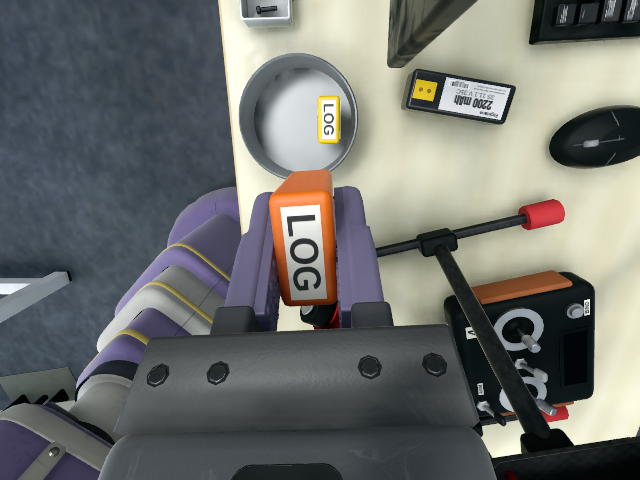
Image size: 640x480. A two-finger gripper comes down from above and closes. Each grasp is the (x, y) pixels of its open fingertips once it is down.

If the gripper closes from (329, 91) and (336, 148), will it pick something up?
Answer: Yes

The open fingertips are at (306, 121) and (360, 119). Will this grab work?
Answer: No

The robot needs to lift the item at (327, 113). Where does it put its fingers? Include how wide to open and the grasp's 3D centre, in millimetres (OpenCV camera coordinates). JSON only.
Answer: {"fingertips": [[307, 121], [349, 121]], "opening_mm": 42, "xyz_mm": [8, -116, 306]}

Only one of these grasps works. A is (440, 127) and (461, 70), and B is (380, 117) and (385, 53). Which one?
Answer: A

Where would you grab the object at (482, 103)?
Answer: [[444, 129], [461, 67]]

